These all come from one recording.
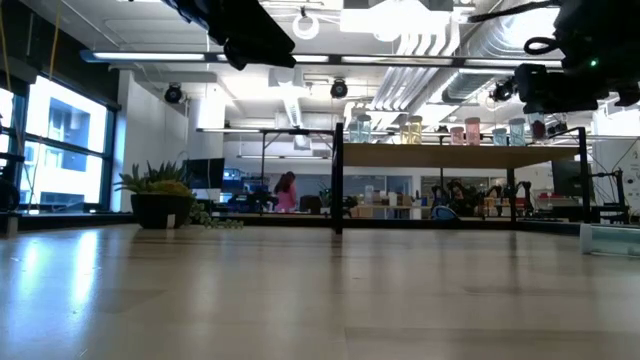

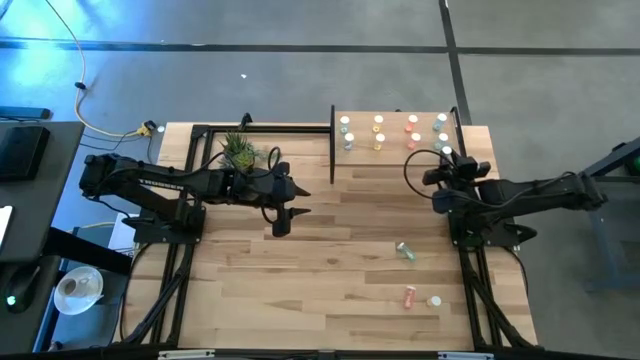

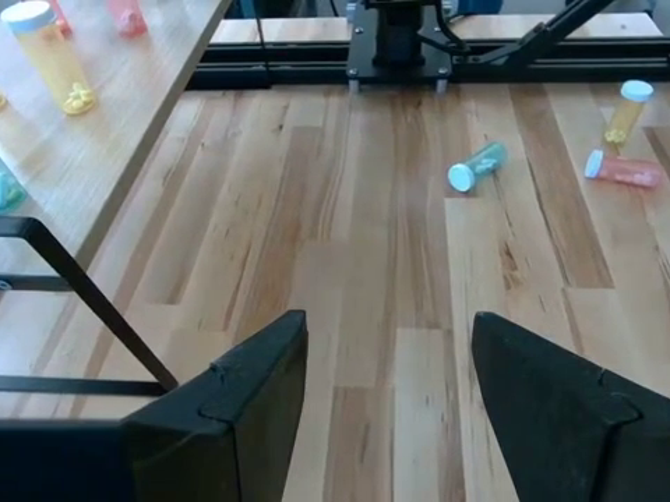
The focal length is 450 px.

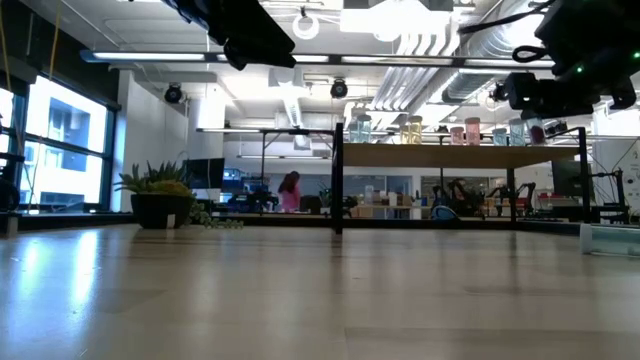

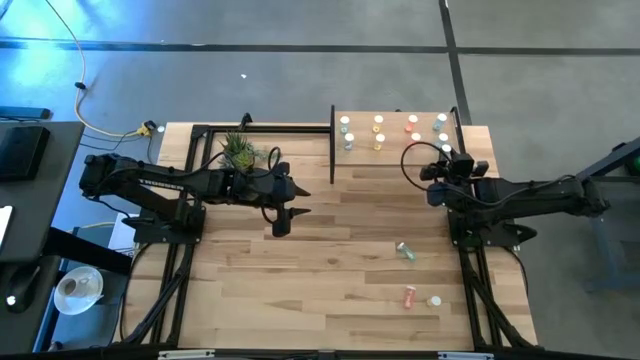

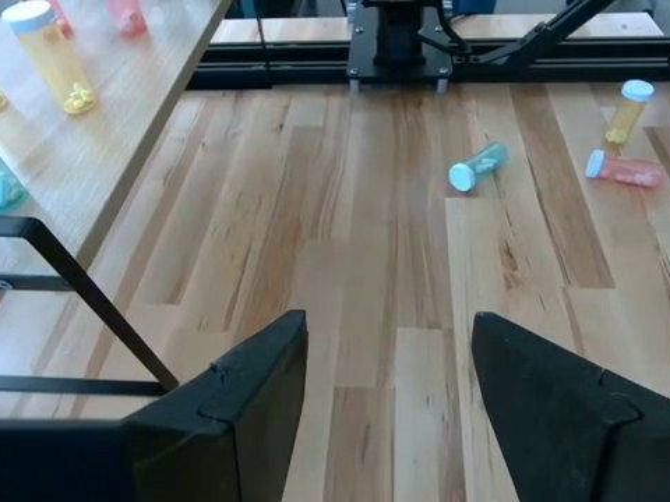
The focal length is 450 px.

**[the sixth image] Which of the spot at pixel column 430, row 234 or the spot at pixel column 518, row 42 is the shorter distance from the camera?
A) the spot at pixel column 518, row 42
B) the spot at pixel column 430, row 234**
B) the spot at pixel column 430, row 234

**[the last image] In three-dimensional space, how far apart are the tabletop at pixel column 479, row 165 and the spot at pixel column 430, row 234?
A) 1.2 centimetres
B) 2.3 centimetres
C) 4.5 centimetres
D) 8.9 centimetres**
D) 8.9 centimetres

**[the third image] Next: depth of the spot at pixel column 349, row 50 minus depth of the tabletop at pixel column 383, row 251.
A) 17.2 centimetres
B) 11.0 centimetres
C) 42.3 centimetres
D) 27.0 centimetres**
A) 17.2 centimetres

